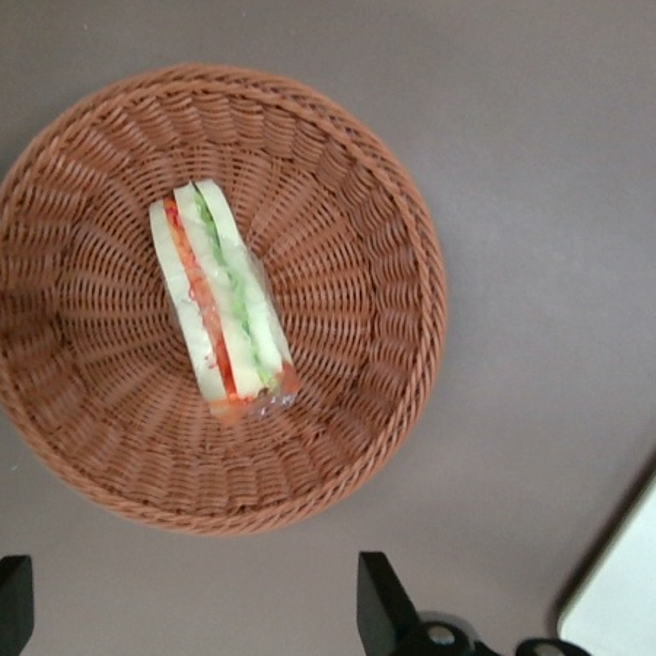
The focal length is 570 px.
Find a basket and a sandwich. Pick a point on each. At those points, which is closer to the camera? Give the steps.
Basket: pixel (366, 417), depth ≈ 38.1 cm
Sandwich: pixel (223, 303), depth ≈ 29.9 cm
Compare the depths: 29.9 < 38.1
Closer to the camera: sandwich
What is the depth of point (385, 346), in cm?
38.3
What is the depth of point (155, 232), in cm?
33.9
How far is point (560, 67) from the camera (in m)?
0.370
